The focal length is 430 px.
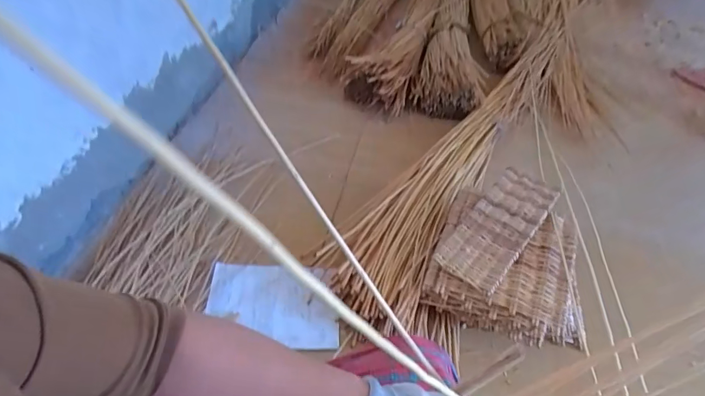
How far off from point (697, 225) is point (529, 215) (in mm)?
681

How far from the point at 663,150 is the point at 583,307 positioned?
0.853 m

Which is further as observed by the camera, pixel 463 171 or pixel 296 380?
pixel 463 171

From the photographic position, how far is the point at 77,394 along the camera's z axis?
0.997 feet

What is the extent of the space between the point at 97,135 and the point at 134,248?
0.291 metres

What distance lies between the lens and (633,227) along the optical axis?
1381mm

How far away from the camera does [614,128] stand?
157.9 cm

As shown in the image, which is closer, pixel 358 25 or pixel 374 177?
pixel 374 177

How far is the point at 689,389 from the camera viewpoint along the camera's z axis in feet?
3.182

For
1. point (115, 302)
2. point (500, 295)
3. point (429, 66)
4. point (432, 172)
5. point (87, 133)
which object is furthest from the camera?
point (429, 66)

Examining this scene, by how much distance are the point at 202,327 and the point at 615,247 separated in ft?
4.425

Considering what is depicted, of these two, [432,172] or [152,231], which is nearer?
[152,231]

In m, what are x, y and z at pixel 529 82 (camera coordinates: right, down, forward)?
(0.671, -0.437, 1.622)

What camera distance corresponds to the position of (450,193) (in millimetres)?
1220

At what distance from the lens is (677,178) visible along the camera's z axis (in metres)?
1.482

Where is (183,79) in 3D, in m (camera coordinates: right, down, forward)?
(-0.568, -0.400, 1.440)

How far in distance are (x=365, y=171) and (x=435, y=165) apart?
22.2cm

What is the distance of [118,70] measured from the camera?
1124 millimetres

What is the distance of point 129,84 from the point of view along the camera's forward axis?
1.136 m

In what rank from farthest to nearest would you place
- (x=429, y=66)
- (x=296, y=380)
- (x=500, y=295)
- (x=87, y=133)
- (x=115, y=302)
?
1. (x=429, y=66)
2. (x=87, y=133)
3. (x=500, y=295)
4. (x=296, y=380)
5. (x=115, y=302)

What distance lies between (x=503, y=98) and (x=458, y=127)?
0.277 meters

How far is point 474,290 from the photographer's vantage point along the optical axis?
36.09 inches

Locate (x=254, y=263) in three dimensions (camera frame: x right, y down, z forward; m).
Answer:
(-0.251, 0.167, 1.091)
